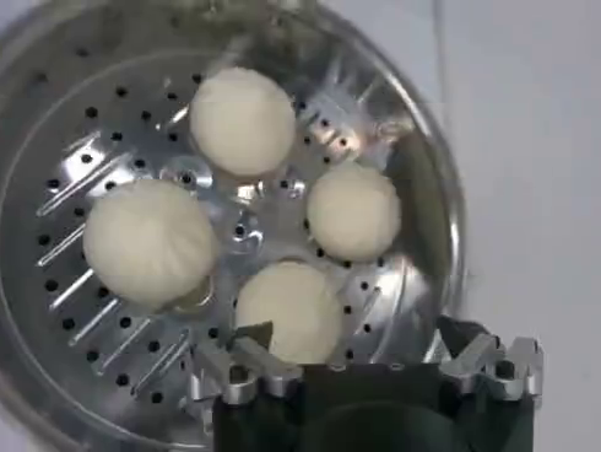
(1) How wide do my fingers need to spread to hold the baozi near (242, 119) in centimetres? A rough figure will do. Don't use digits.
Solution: Seven centimetres
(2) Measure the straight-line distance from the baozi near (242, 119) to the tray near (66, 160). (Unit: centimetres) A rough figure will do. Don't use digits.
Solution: Twelve centimetres
